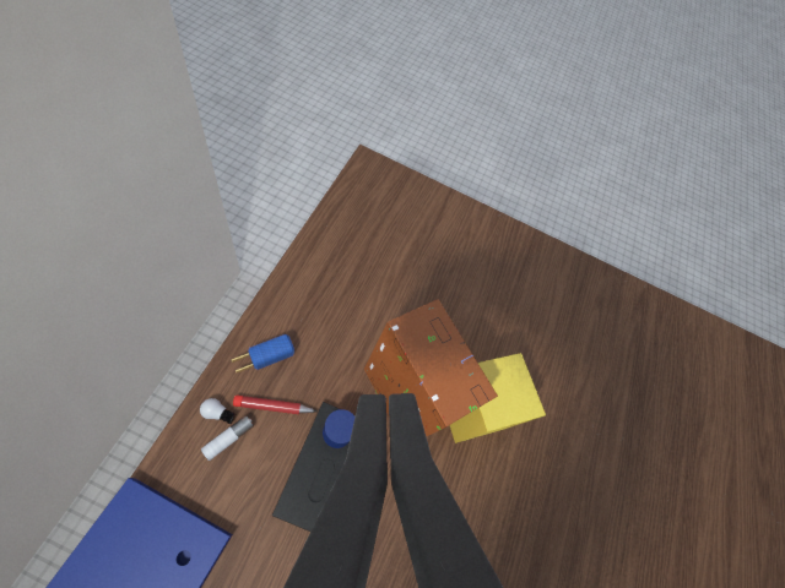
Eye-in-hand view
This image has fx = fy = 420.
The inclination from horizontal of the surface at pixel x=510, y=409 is 0°.
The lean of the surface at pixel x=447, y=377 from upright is 90°.
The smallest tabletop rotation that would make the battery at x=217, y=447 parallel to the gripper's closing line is 40°.
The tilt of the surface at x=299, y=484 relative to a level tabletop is 0°.
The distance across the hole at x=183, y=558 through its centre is 0.5 inches.
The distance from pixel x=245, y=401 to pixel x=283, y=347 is 2.6 inches.
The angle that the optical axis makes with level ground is 62°.
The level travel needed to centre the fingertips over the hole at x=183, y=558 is 5.4 inches.
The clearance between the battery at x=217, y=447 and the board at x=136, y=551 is 1.7 inches.
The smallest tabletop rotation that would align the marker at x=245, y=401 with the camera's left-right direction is 5°.
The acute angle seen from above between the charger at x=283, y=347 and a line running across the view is 27°.
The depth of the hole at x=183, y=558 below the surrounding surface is 0.5 inches.
